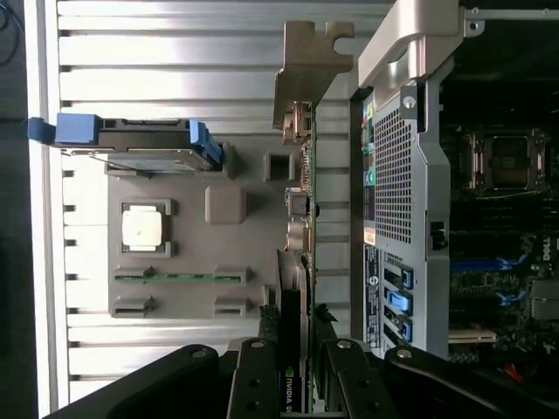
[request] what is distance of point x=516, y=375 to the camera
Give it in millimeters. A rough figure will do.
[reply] 357 mm.
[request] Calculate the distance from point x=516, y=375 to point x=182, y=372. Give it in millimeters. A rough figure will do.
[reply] 405 mm.
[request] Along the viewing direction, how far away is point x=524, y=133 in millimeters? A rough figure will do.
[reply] 387 mm.
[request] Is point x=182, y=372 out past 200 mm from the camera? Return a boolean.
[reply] False
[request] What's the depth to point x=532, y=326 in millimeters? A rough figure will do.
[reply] 397 mm.
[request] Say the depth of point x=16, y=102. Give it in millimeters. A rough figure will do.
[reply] 1312 mm.
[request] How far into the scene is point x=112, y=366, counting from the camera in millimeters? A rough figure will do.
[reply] 405 mm.
